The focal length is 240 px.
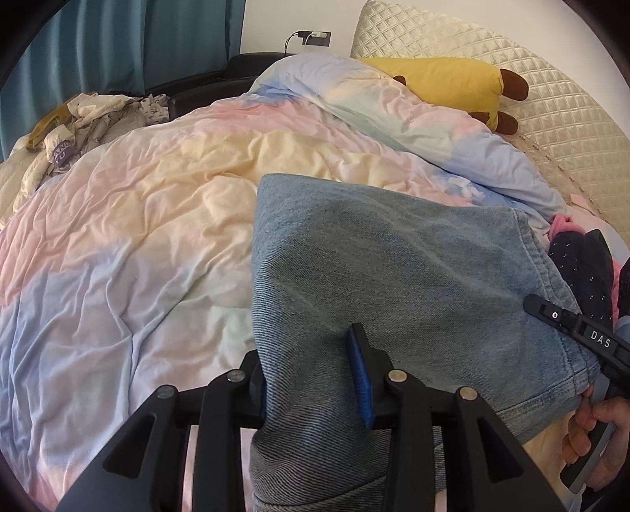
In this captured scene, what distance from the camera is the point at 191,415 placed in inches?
2.49

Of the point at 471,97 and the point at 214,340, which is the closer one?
the point at 214,340

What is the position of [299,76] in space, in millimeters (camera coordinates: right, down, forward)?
(-40, -516, 493)

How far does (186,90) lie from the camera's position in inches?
38.91

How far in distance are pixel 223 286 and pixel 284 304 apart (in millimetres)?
127

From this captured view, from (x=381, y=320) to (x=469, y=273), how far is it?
0.10 metres

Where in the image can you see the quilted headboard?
(551, 98)

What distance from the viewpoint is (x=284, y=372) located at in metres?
0.09

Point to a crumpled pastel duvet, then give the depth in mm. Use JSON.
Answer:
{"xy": [138, 196], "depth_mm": 256}

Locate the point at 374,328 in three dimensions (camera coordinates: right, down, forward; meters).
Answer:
(0.033, 0.033, 0.129)

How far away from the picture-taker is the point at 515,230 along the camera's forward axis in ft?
0.62

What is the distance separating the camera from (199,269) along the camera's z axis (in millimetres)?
219

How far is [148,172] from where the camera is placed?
284 millimetres

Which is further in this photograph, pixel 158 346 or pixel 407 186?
pixel 407 186

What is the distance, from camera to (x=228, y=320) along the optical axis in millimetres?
197

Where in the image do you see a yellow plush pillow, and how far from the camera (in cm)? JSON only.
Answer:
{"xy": [445, 82], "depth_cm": 38.1}

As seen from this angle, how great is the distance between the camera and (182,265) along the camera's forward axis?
21.8 centimetres

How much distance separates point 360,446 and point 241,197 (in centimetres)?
27.1

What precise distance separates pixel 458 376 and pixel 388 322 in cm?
6.5

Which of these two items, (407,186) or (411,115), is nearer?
(407,186)
